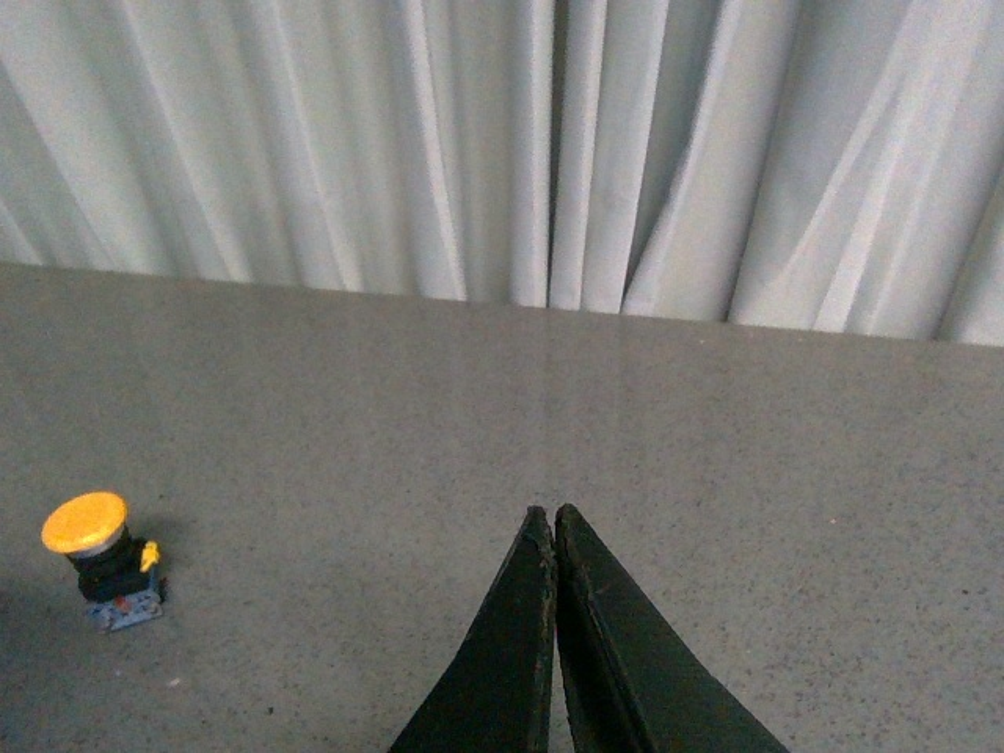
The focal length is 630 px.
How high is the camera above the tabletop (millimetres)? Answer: 289 mm
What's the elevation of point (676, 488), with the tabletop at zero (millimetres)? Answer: 0 mm
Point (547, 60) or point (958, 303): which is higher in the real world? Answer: point (547, 60)
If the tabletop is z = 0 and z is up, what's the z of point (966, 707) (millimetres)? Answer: 0 mm
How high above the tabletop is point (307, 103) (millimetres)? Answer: 189 mm
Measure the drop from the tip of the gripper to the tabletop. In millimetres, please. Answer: 214 mm
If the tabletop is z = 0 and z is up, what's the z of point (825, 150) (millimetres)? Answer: 169 mm
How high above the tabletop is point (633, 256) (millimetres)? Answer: 61 mm
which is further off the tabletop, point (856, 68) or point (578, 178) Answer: point (856, 68)
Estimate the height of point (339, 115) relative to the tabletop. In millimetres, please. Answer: 175 mm
